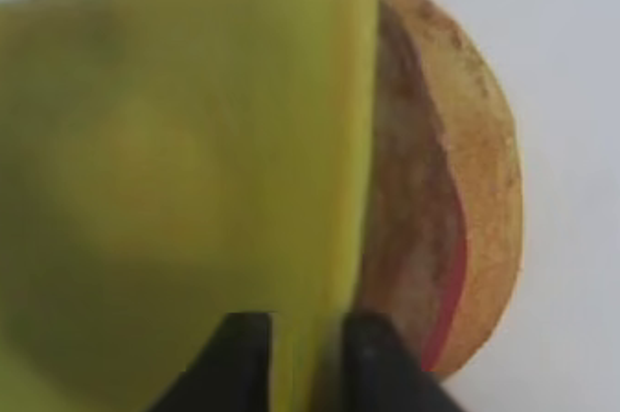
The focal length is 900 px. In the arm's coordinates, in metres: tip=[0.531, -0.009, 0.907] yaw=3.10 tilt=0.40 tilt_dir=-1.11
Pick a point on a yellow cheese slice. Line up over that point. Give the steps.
Yellow cheese slice: pixel (118, 188)
Going straight down, the gripper lands at: (316, 367)
Error right in the image ≈ -0.034 m
Error up in the image ≈ 0.026 m
Image right, in the arm's axes = (cos(yaw), sin(yaw)) = (cos(3.10), sin(3.10)) = (-0.999, 0.042)
Image up, in the arm's axes = (-sin(yaw), cos(yaw)) = (-0.042, -0.999)
Move = error right * image right + error up * image up = -0.034 * (-0.999, 0.042) + 0.026 * (-0.042, -0.999) = (0.033, -0.027) m
Target = tip + move = (0.531, -0.009) + (0.033, -0.027) = (0.564, -0.036) m
Distance to move = sqrt(0.033^2 + (-0.027)^2) = 0.043 m
Lined up to begin with (within 0.02 m)? 0.043 >= 0.02, so no
